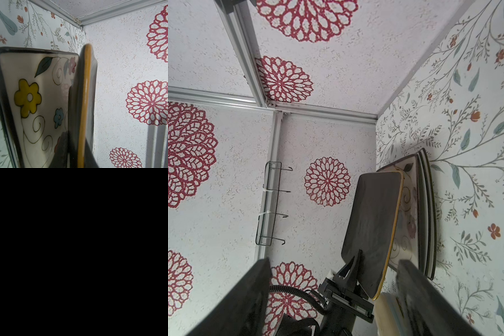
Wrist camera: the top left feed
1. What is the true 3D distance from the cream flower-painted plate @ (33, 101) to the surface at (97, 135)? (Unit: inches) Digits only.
23.2
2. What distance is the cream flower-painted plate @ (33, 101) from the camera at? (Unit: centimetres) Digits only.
13.1
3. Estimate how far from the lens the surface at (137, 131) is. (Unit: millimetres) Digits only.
528
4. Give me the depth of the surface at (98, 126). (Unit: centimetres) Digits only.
60.2
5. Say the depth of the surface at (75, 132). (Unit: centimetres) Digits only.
6.3
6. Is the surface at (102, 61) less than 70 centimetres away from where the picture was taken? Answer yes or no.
Yes
